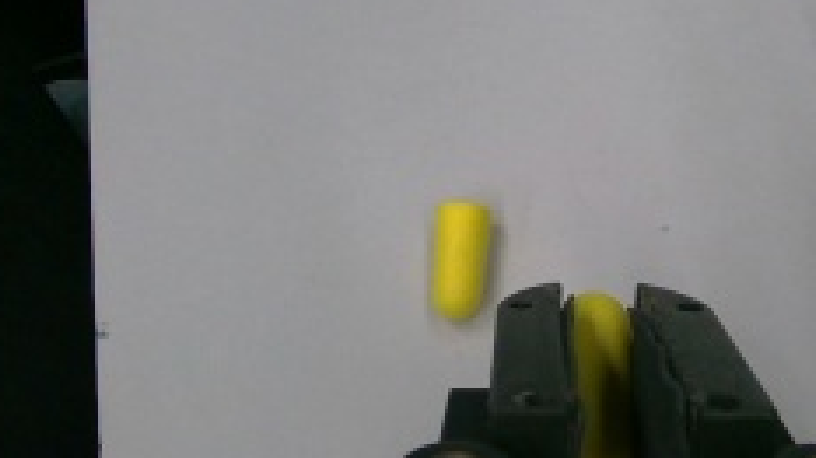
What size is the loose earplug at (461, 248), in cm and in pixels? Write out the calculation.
Physical size: about 2.5 cm
Edges: (455, 320), (466, 202)
Size in pixels = sqrt((466 - 455)^2 + (320 - 202)^2) = 119 px
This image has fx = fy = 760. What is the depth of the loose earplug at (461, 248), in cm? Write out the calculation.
Depth = focal length * physical size / size in pixels = 760 * 2.5 / 119 = 16.0 cm
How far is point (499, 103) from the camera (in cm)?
18.4
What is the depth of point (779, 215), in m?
0.168
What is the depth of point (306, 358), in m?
0.168
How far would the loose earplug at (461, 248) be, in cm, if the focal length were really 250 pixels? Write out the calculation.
Depth = focal length * physical size / size in pixels = 250 * 2.5 / 119 = 5.3 cm
